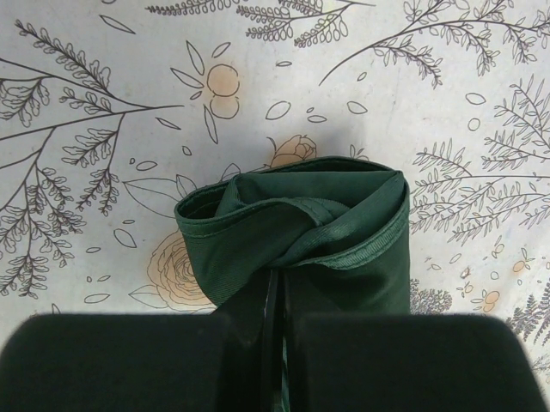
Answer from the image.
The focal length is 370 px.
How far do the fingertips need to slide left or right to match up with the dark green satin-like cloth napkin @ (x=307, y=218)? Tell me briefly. Should be 0.8 cm right.
